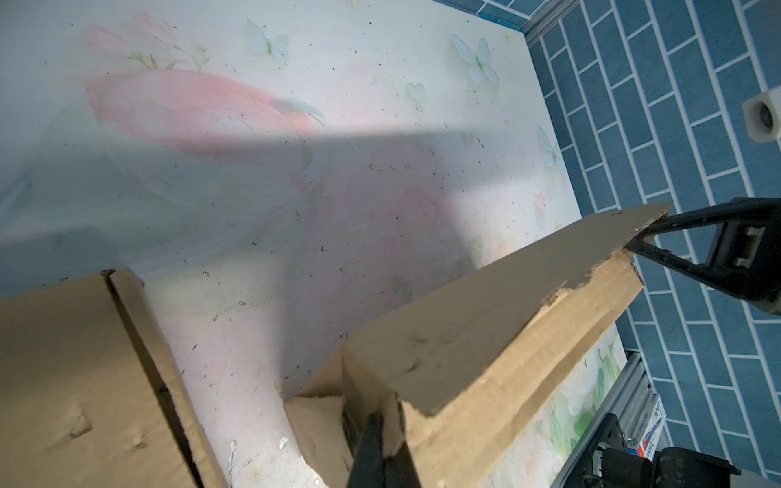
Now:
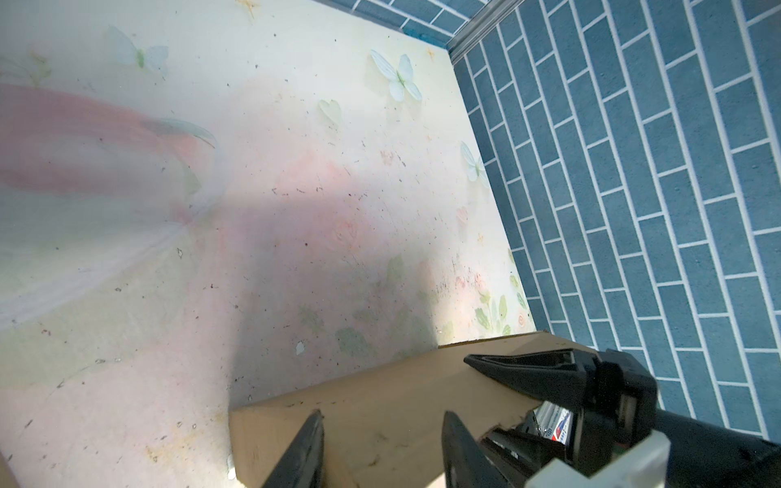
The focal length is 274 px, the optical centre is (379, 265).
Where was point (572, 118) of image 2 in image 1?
[673, 94]
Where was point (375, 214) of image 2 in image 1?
[456, 195]
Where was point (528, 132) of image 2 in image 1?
[614, 114]
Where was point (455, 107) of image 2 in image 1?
[531, 90]
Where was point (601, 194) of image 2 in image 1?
[707, 178]
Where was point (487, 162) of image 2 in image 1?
[564, 148]
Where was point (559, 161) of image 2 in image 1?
[653, 143]
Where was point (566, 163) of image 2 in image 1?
[661, 145]
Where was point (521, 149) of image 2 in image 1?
[604, 132]
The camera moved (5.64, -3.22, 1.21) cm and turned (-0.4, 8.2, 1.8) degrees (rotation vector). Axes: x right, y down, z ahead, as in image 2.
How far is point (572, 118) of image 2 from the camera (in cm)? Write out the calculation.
In image 1: (673, 94)
Lens distortion: small, but non-square pixels can throw off triangulation
Estimated depth ≈ 55.6 cm
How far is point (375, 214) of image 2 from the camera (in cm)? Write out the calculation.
In image 1: (456, 195)
Lens distortion: small
With the camera's turn undone = (456, 195) rotated by (0.4, -8.2, -1.8) degrees = (413, 193)
Shift in x = 413 - 375 = 38 px
Pixels from centre = 413 - 379 = 34 px
Depth = (focal length * move right - pixels from centre * move ahead) / shift = (274 * 5.64 - 34 * 1.21) / 38 = (1545.36 - 41.14) / 38 = 1504.22 / 38 = 39.6 cm
